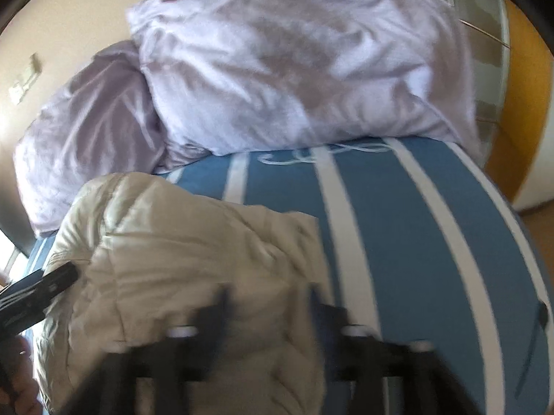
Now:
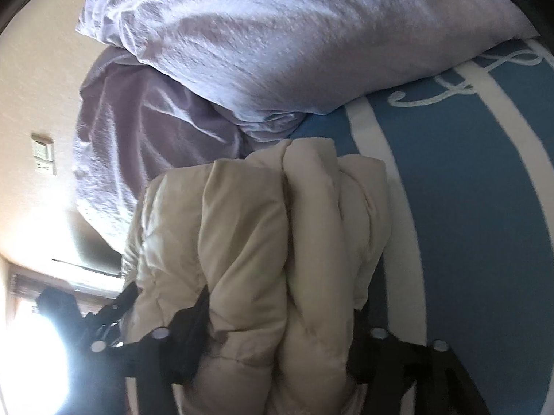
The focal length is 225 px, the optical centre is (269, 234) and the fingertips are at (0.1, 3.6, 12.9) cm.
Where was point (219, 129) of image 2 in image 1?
[155, 139]
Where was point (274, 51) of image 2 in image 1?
[211, 106]
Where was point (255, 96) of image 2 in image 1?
[186, 127]
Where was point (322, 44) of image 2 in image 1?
[234, 113]
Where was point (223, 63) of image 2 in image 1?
[183, 100]
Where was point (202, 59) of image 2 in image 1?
[175, 91]
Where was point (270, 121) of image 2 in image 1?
[186, 147]
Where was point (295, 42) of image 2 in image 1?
[223, 106]
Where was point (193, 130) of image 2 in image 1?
[139, 131]
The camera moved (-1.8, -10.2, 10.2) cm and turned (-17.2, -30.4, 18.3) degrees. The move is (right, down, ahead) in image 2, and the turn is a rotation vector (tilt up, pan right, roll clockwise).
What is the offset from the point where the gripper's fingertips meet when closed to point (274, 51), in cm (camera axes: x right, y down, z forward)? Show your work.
Match in image 1: (211, 106)
Lens distortion: too large to triangulate
Depth ≈ 13.6 cm
Right of the camera ≈ 0.5 cm
Down from the camera ≈ -14.7 cm
From the fingertips = (right, down, depth) − fingertips = (0.5, -14.7, 13.6) − (0.1, 3.6, 12.9) = (0.4, -18.3, 0.7) cm
Between the fingers? no
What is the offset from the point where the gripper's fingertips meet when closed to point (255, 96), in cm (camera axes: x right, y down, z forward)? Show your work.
Match in image 1: (186, 127)
Lens distortion: too large to triangulate
Depth ≈ 19.1 cm
Right of the camera ≈ -1.3 cm
Down from the camera ≈ -13.6 cm
From the fingertips = (right, down, depth) − fingertips = (-1.3, -13.6, 19.1) − (0.1, 3.6, 12.9) = (-1.4, -17.2, 6.2) cm
Between the fingers? no
